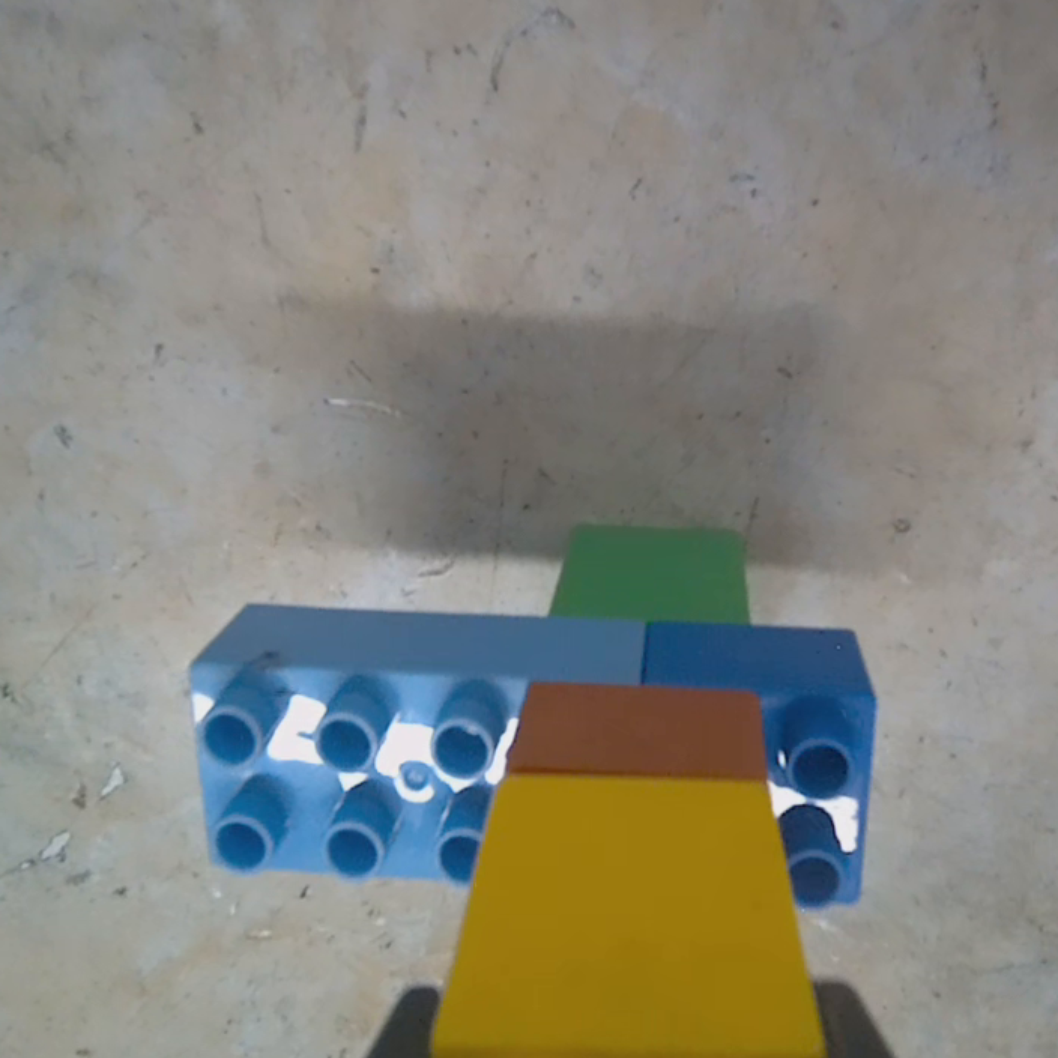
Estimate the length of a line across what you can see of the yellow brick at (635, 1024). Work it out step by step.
Actual size ≈ 3.1 cm
Endpoints: (436, 1024), (818, 1024)
Size in pixels = 818 − 436 = 382 px
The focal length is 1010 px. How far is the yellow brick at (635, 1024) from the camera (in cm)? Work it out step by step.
Distance from the camera = focal length × actual size ÷ size in pixels = 1010 × 3.1 ÷ 382 = 8.2 cm
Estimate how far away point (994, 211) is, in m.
0.176
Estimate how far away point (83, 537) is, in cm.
20.4
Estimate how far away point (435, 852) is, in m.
0.142
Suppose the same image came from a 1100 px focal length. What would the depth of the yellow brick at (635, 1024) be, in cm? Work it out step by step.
Distance from the camera = focal length × actual size ÷ size in pixels = 1100 × 3.1 ÷ 382 = 8.9 cm
